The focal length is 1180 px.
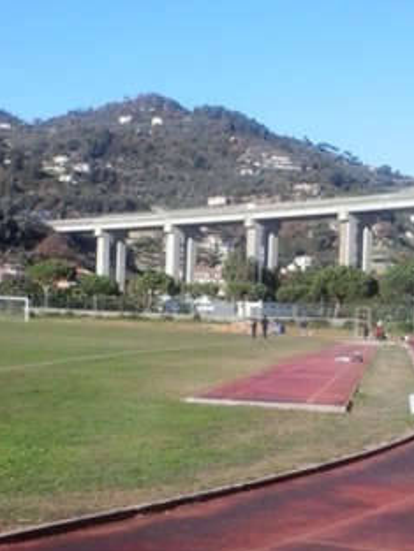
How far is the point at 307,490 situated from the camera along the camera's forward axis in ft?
42.7

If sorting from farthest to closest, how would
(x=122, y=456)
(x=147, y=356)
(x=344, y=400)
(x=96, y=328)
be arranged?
(x=96, y=328) > (x=147, y=356) > (x=344, y=400) > (x=122, y=456)

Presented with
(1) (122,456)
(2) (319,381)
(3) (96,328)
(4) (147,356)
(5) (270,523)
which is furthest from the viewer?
(3) (96,328)

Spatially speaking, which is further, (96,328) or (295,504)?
(96,328)

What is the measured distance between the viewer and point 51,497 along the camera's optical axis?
11644mm

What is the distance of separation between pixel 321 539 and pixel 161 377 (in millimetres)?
21109

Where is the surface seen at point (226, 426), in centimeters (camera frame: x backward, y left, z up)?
(-1892, -31, -244)

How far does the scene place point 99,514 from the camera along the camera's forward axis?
10.6 meters

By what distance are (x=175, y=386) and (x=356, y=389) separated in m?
4.40

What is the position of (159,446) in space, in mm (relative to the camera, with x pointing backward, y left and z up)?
(-16094, 651, -2343)

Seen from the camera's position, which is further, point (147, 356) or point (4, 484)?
point (147, 356)

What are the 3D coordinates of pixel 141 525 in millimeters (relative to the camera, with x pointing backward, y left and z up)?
(-10613, 590, -2269)

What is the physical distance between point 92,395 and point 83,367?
9.59 m

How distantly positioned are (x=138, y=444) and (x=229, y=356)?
2876 centimetres

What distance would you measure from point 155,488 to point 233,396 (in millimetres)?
12332

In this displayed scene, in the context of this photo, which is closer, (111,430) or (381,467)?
(381,467)

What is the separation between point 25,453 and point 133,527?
4725 millimetres

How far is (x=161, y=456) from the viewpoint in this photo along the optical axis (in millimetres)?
15017

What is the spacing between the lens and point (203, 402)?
77.1ft

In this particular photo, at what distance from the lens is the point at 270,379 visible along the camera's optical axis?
3151 cm

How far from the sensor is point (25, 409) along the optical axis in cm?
2105

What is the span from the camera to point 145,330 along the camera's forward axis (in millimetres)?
77081

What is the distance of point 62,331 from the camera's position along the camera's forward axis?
66522 millimetres
